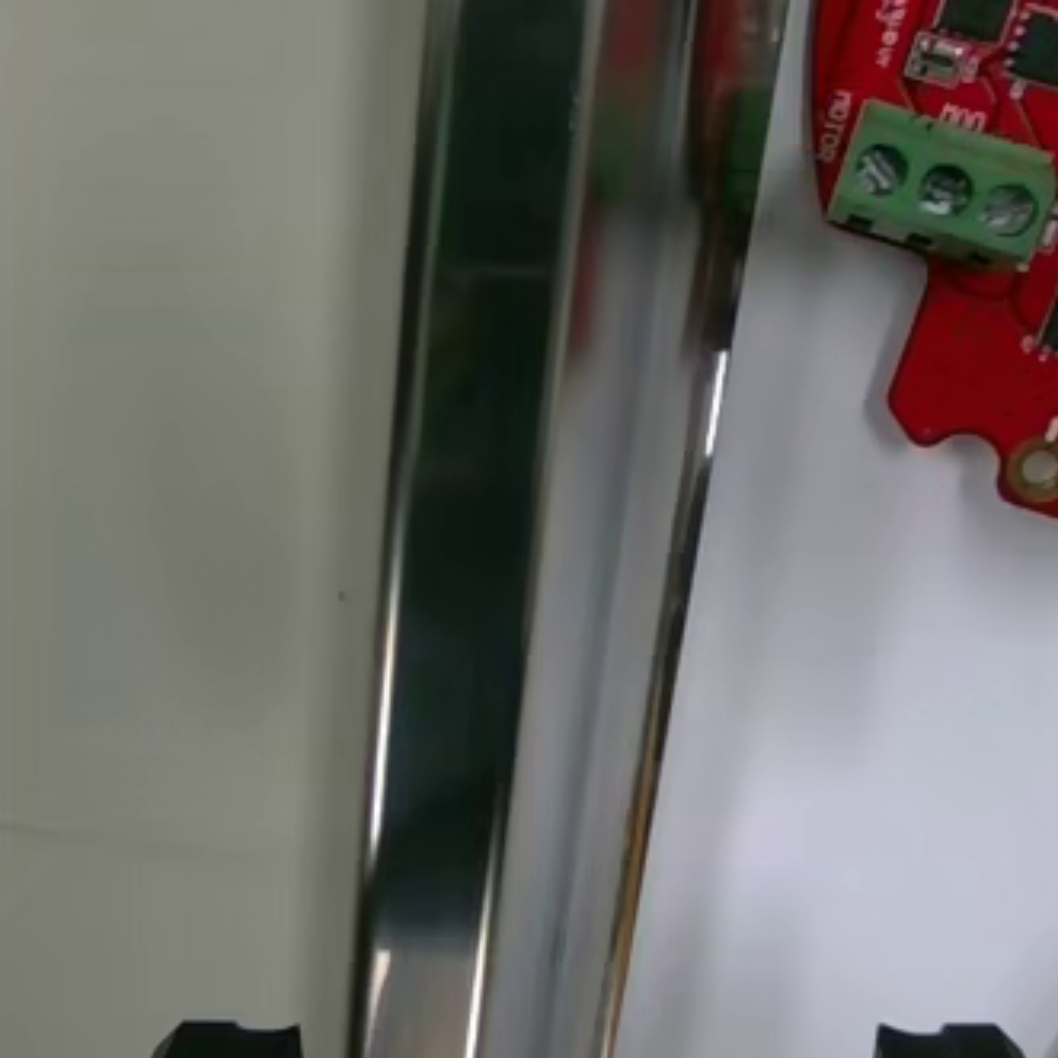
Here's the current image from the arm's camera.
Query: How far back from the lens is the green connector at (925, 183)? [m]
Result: Approximately 0.094 m.
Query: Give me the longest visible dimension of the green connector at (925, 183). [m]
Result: Approximately 0.015 m.
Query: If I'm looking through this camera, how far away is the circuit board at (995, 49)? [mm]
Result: Approximately 103 mm.
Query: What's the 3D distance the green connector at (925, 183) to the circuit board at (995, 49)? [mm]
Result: Approximately 18 mm.
